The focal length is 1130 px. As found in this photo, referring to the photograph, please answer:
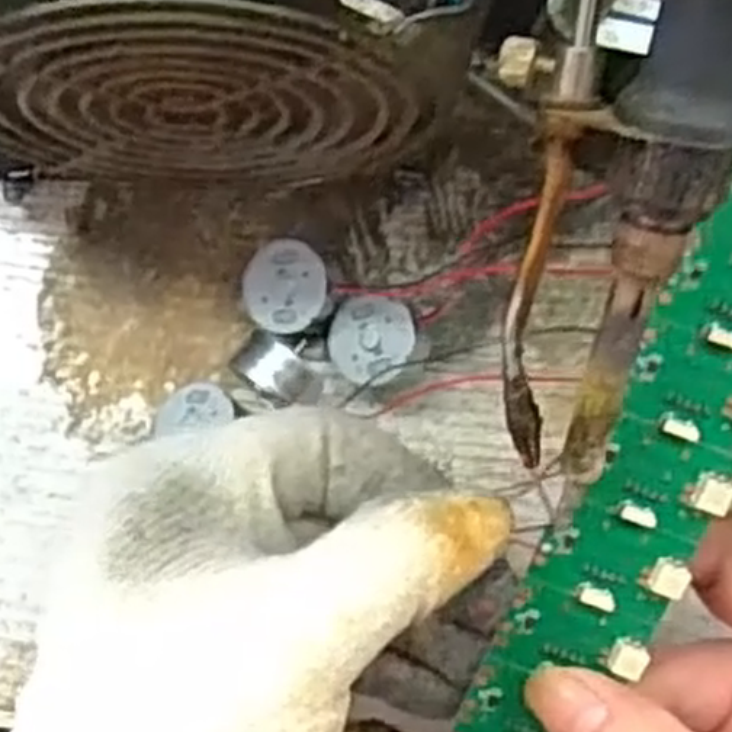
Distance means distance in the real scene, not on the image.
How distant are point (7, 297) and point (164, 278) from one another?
0.04 metres

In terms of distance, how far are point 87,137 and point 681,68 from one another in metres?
0.14

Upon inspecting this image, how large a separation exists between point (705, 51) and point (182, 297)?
165mm

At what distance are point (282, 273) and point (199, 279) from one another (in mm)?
29

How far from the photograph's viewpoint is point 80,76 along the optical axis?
0.787 ft

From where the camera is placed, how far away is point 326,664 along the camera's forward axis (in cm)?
20.9

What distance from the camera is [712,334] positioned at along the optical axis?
238mm

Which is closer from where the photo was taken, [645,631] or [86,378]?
[645,631]

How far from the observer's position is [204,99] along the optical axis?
0.824 ft

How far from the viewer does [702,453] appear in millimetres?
244

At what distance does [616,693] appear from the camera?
9.40 inches

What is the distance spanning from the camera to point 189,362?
1.027 ft

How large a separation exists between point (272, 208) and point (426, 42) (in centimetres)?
9.0

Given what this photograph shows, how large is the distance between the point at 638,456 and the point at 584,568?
0.086ft

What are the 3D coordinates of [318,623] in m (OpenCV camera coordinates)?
(-0.009, 0.049, 0.210)

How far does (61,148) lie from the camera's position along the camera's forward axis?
0.28 meters

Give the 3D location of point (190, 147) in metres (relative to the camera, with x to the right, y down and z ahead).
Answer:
(-0.043, -0.053, 0.279)

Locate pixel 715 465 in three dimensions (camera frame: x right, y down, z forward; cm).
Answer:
(7.1, 2.1, 24.5)

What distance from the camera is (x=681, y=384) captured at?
9.50 inches
